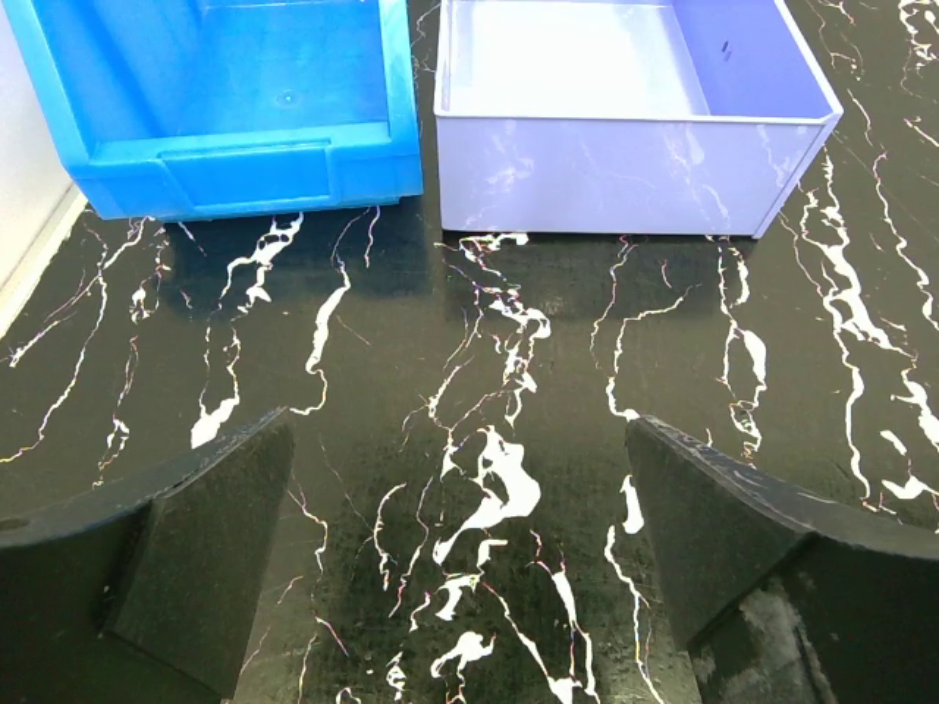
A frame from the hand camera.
Q: The bright blue bin at (191, 109) — how far ahead of the fingertips along the approach axis?
(A) 248 millimetres
(B) 373 millimetres
A: (A)
Q: What forward distance along the tool axis separates the fingertips from the pale lilac bin at (611, 116)?
(A) 145 millimetres
(B) 69 millimetres
(C) 33 millimetres
(D) 305 millimetres
A: (A)
Q: can u tell if the pale lilac bin at (611, 116) is left or right of gripper
(A) left
(B) right
A: (B)
